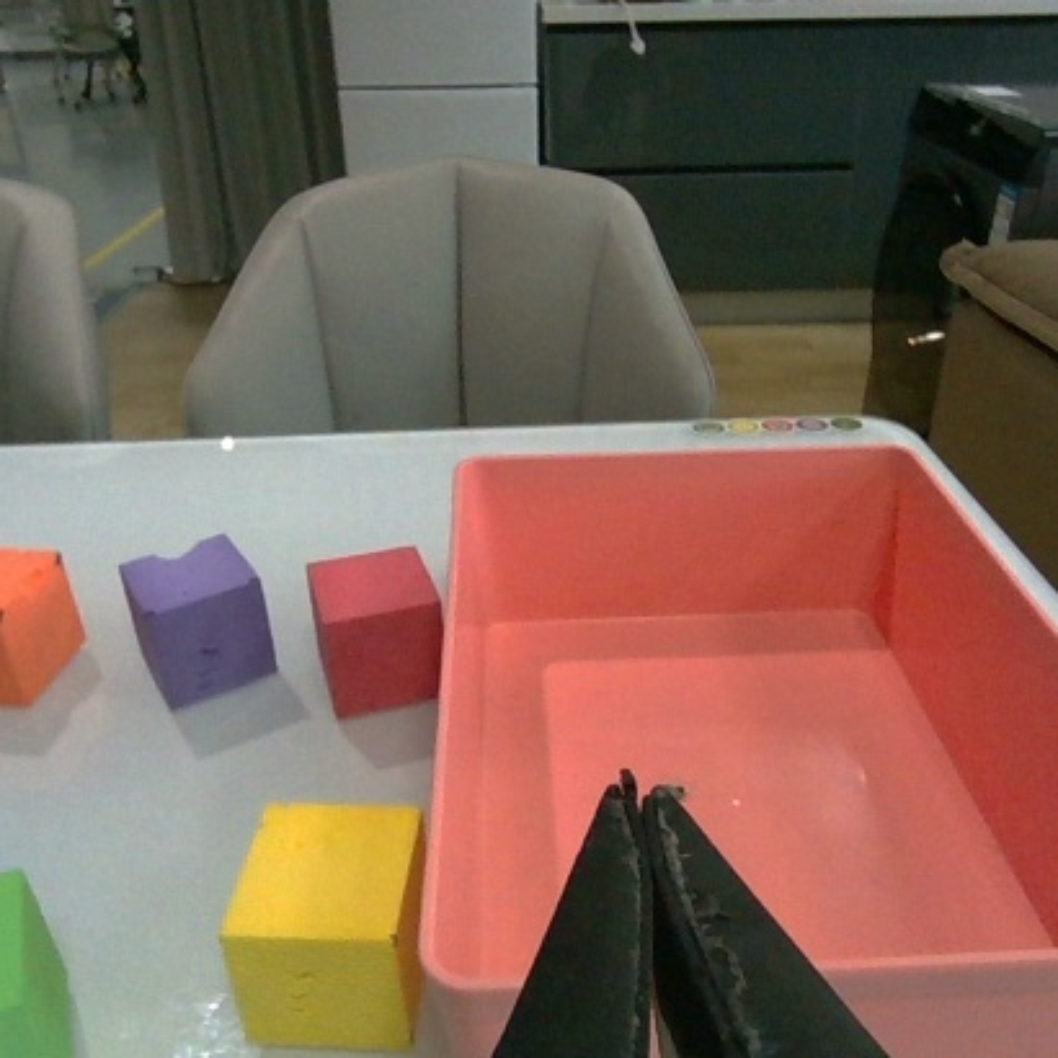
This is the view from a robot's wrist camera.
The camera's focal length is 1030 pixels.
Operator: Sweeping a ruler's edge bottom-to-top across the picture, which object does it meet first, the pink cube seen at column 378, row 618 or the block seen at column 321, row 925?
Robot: The block.
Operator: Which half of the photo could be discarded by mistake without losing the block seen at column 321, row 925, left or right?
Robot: Right.
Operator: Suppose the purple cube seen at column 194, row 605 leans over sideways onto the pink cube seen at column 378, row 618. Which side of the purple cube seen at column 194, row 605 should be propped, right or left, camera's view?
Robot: Right.
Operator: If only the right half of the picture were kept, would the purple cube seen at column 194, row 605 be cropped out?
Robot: Yes.
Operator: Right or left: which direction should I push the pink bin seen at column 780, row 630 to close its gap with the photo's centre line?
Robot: Left.
